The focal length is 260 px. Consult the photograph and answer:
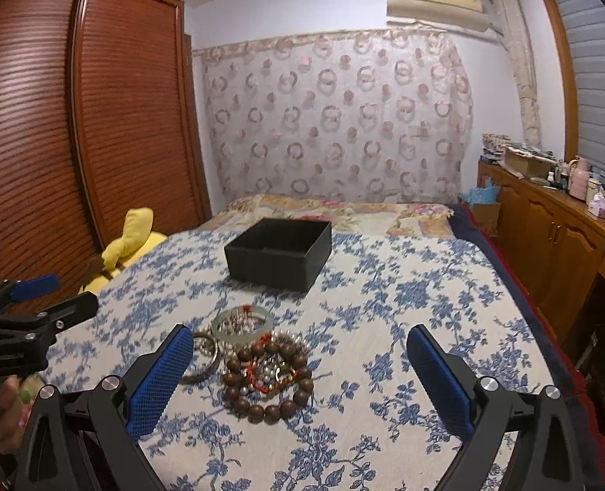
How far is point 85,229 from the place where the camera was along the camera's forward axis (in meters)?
0.73

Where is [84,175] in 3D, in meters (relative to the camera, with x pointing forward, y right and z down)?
(0.679, -0.780, -0.260)

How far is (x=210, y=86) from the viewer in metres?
2.00

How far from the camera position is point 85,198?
710 mm

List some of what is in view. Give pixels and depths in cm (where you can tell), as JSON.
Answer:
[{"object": "wooden cabinet", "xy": [558, 240]}, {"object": "brown wooden bead bracelet", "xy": [267, 379]}, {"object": "pale green bangle", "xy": [242, 320]}, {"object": "wooden louvered wardrobe", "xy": [67, 138]}, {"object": "patterned curtain", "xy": [336, 117], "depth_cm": 196.8}, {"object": "open black box", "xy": [278, 252]}]

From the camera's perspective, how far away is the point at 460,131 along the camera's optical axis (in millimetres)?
1739

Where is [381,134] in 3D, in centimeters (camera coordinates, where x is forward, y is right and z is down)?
(195.3, 64.9, -91.2)

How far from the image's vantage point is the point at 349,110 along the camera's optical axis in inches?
75.72

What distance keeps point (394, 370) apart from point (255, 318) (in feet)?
0.55

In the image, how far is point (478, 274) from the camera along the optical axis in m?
0.35

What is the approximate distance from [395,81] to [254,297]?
2.12 m

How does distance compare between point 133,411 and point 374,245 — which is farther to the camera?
point 374,245

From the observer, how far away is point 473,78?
1.52m

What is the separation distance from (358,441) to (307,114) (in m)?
2.22

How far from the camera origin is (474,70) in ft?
4.86

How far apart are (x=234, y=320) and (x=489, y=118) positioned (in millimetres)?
2463

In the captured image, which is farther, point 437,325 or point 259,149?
point 259,149

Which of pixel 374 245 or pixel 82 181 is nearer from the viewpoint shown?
pixel 374 245
